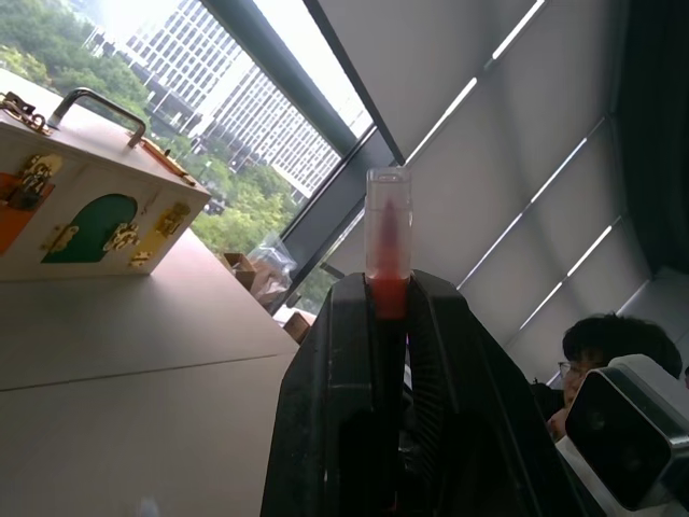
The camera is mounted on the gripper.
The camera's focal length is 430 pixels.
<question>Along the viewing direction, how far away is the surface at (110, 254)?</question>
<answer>44.4 cm</answer>
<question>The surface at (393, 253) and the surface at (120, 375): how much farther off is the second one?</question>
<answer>25.4 cm</answer>
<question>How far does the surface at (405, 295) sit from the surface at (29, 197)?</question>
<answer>33.6 cm</answer>
